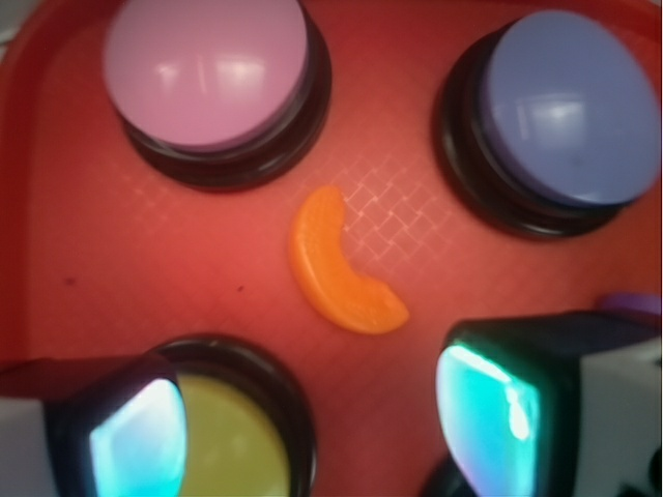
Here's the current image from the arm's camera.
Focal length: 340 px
Could you estimate how far the surface at (530, 67) is from the camera in m?
0.104m
How far from the camera would you say the surface at (77, 149) is in m?
0.141m
What depth does the camera see the surface at (642, 262) at in m?
0.130m
How far does the surface at (463, 310) lie from the point of view of this shot in m?
0.132m
Depth estimate for the surface at (80, 242), please. Measure in m.
0.139m
how far away is the surface at (660, 262) from the camera in this shot
Measure in m.
0.129m
